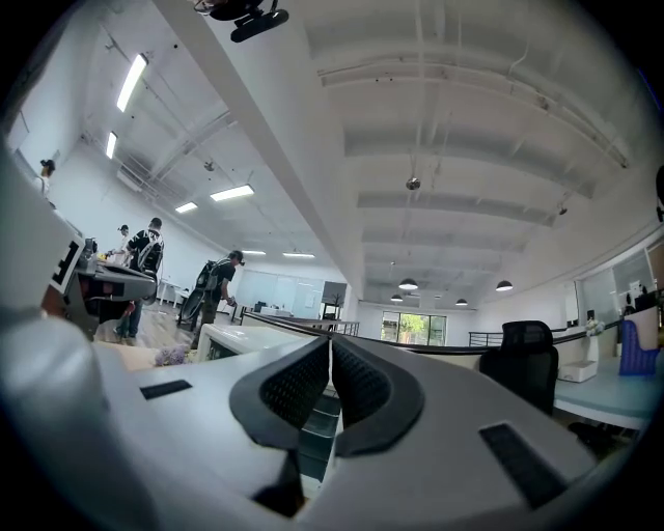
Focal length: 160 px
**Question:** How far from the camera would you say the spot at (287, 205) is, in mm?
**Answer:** about 3854mm

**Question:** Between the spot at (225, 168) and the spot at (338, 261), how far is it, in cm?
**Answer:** about 323.2cm

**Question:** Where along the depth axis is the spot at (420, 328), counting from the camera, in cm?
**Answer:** about 531.3cm

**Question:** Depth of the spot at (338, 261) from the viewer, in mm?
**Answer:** about 3048mm

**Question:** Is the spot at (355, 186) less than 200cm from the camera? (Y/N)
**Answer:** N

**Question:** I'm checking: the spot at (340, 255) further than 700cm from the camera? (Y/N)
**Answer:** N

